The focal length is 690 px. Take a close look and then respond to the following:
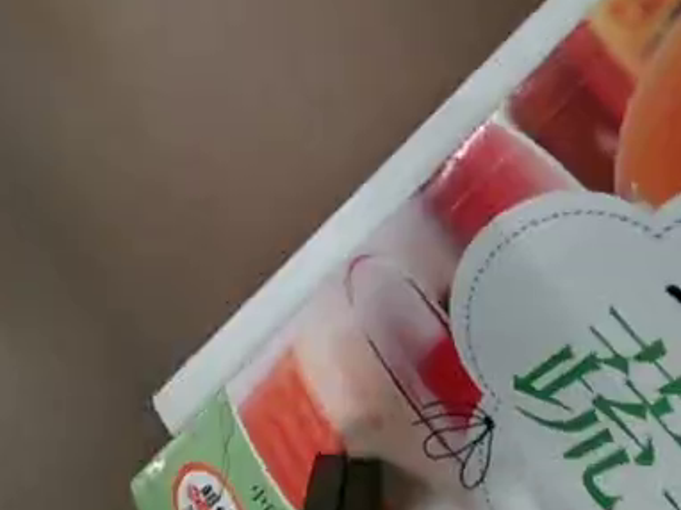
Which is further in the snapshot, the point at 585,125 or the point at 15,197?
the point at 15,197

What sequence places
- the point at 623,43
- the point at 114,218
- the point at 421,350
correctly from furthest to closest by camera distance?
the point at 114,218
the point at 421,350
the point at 623,43

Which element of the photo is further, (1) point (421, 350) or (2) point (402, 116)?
(2) point (402, 116)

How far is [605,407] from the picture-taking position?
123 millimetres

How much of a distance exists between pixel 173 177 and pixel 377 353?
13.4cm

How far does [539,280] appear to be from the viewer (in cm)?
12.8

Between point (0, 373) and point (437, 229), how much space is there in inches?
11.23

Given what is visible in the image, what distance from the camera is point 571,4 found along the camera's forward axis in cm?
12.1

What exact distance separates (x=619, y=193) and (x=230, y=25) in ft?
0.509

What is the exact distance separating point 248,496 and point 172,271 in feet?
0.352

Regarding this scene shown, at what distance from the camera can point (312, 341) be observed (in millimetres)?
164

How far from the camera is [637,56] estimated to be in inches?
4.48

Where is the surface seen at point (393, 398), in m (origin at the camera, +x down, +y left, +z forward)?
(0.031, -0.012, 0.150)

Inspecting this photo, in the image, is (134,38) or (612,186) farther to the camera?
(134,38)

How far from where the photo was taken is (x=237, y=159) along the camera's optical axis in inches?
9.24

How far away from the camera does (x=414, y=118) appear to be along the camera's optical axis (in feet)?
0.627

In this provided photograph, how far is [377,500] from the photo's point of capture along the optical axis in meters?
0.131

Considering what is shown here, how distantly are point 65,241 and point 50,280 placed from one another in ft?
0.073

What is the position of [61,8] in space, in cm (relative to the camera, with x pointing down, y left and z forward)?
(-10.0, 11.2, 28.6)

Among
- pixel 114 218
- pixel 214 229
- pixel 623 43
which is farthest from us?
pixel 114 218

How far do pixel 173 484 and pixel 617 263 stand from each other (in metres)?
0.140

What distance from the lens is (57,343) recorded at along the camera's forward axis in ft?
1.034

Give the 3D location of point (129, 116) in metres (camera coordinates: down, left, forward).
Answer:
(-0.053, 0.080, 0.267)
